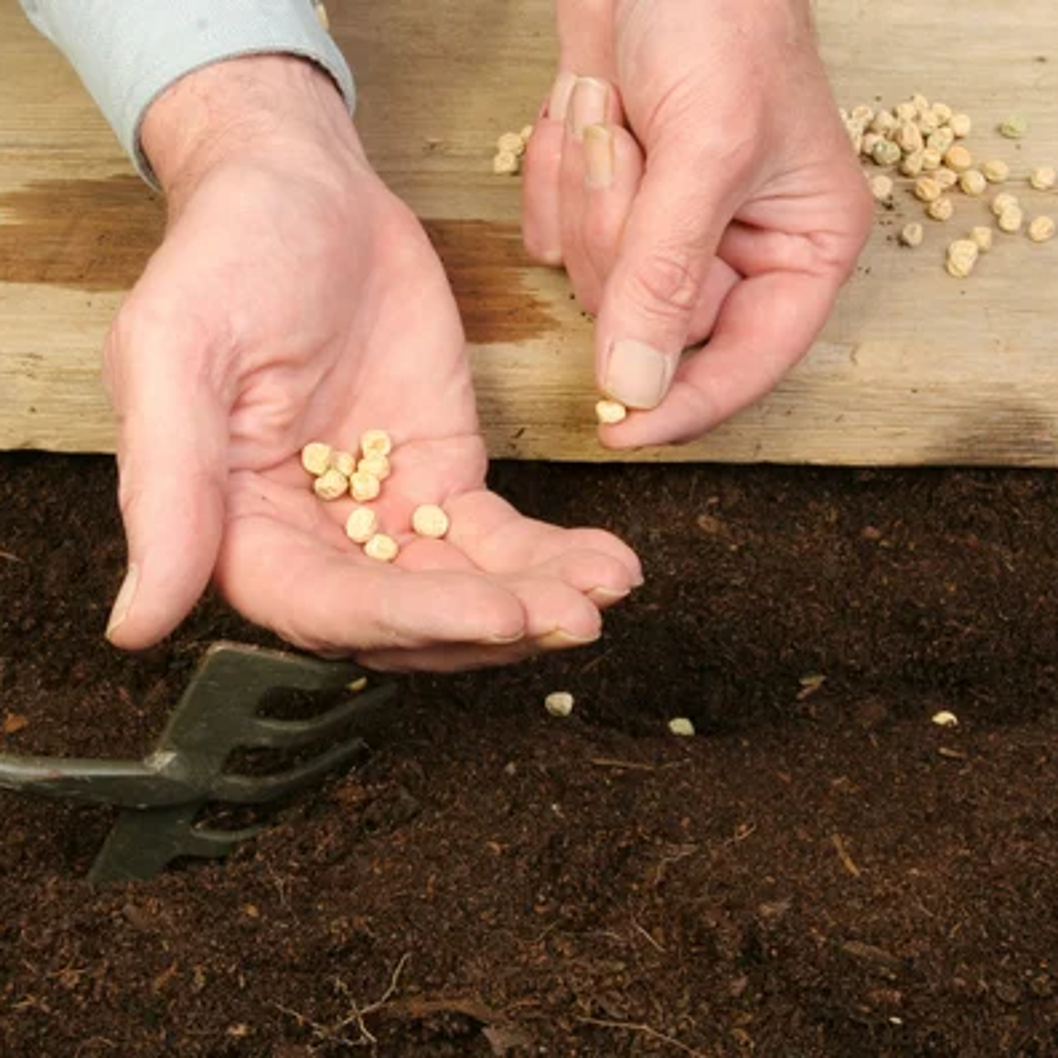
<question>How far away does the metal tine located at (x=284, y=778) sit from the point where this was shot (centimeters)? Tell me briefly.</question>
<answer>In camera coordinates, the metal tine located at (x=284, y=778) has a depth of 69.1 cm.</answer>
